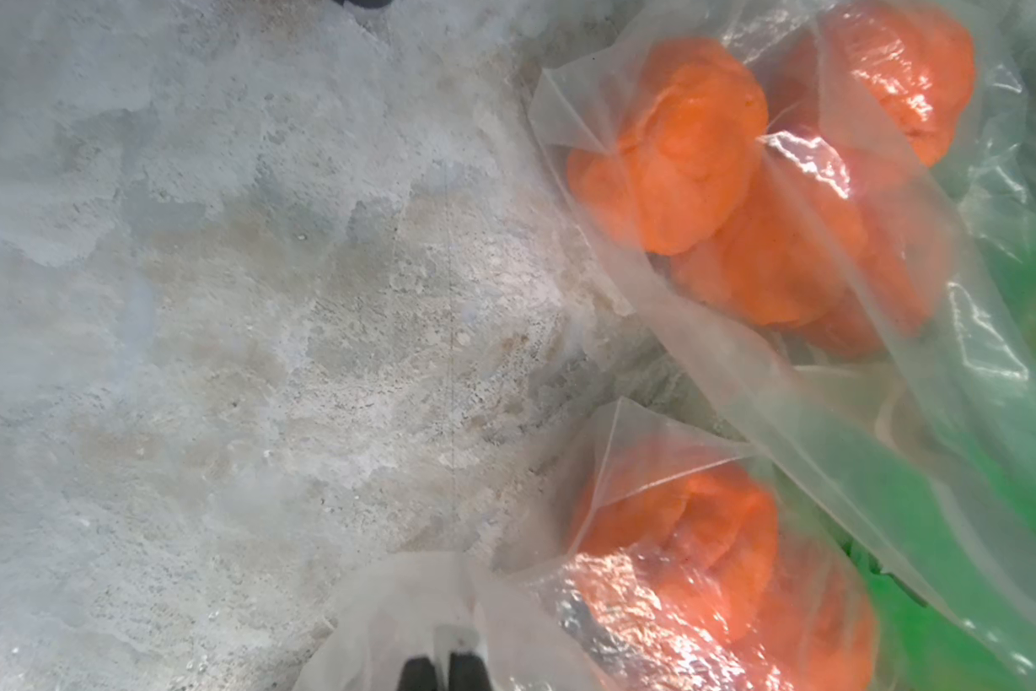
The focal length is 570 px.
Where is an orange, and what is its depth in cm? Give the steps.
Position in the image: (659, 194)
Edge pixels: (628, 111), (741, 199)
Span in the image = √((741 - 628)² + (199 - 111)²) = 143 px
Real span ≈ 4.8 cm
Depth = focal length · real span / span in the image = 570 · 4.8 / 143 = 19.1 cm
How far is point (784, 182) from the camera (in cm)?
18.5
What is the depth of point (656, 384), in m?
0.26
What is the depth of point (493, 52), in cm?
21.7
